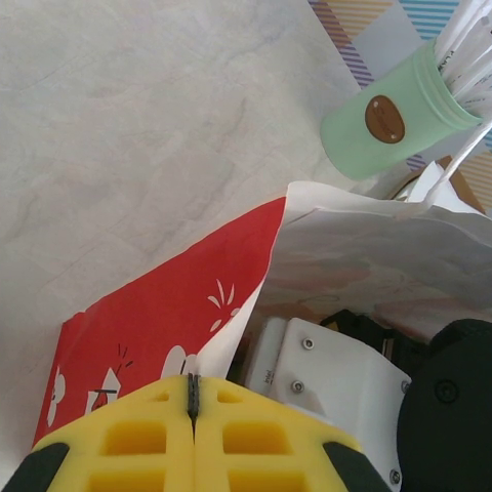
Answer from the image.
please estimate depth for the mint cup
I need it in inches. Digits only.
17.3
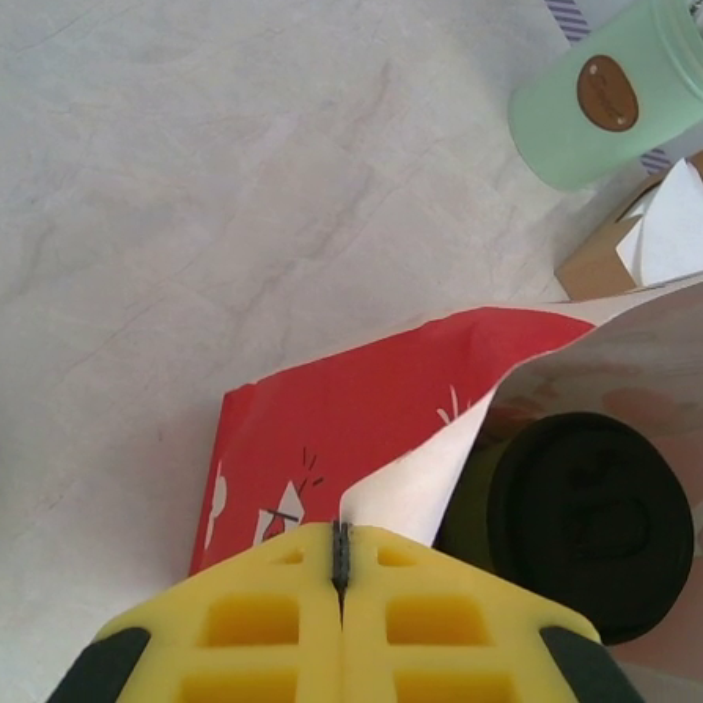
please estimate depth for the mint cup @ (x=642, y=80)
I need it in inches. Digits only.
16.8
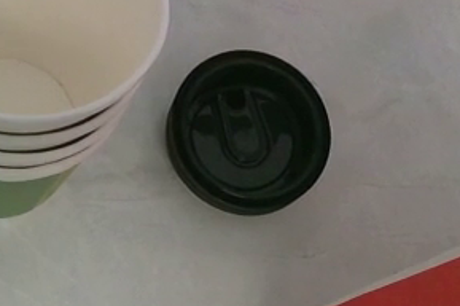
please estimate depth for the lid
I need it in inches. Digits only.
14.0
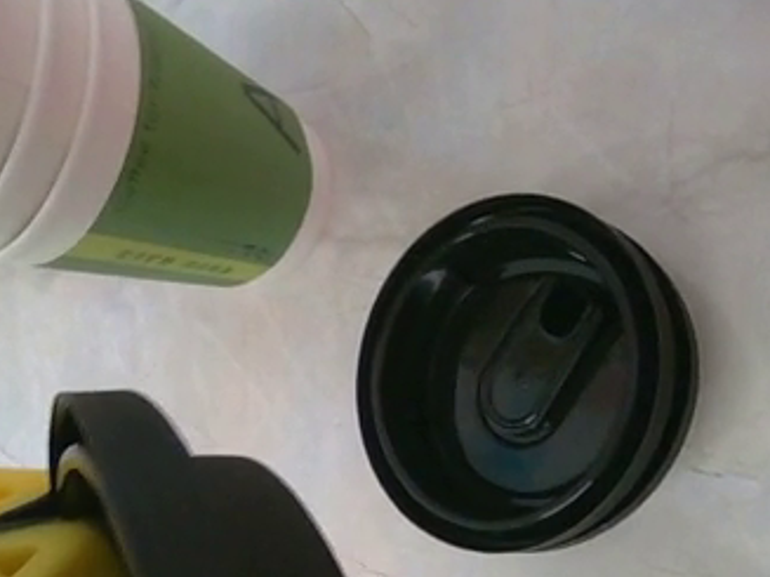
please estimate depth for the black lid @ (x=526, y=375)
I need it in inches. Digits only.
9.6
